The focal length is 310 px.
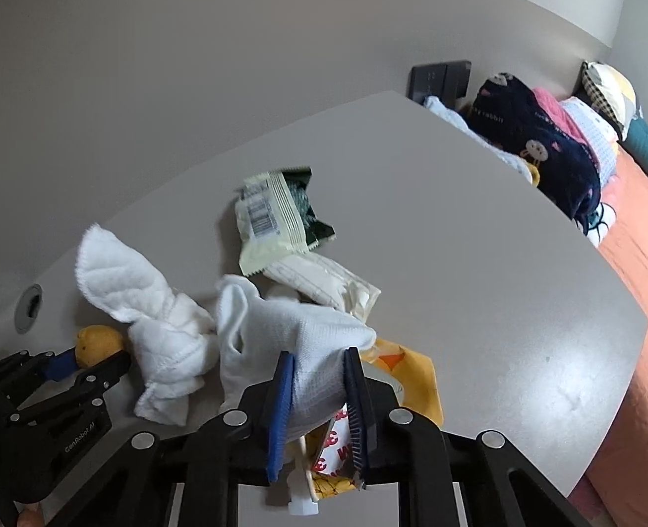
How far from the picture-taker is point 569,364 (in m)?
0.194

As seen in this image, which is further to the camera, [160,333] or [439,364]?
[439,364]

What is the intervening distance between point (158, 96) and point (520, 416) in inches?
17.02

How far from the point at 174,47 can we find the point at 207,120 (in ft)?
0.327

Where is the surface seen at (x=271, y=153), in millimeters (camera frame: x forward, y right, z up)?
(336, -60, 129)

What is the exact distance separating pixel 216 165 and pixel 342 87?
20.4 centimetres

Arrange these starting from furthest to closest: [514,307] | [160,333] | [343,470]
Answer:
[514,307], [160,333], [343,470]

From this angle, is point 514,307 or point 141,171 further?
point 141,171

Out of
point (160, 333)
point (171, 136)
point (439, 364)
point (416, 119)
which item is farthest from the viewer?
point (416, 119)

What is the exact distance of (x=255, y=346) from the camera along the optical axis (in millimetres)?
146

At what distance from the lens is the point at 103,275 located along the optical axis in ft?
0.502

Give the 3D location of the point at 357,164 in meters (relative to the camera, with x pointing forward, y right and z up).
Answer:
(0.321, 0.036, 0.109)

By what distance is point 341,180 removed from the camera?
0.307 m

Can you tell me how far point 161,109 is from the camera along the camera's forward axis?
0.834 ft

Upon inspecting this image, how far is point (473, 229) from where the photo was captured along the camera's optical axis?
0.891 ft

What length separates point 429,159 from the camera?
32.7 cm

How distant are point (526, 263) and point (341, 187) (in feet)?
0.655

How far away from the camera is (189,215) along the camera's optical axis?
28.7 centimetres

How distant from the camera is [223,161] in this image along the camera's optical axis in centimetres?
33.2

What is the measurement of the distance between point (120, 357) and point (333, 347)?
0.158 m

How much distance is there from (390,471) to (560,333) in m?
0.249

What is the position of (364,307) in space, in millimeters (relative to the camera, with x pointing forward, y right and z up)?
(187, 25, -27)

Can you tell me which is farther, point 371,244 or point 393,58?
point 393,58
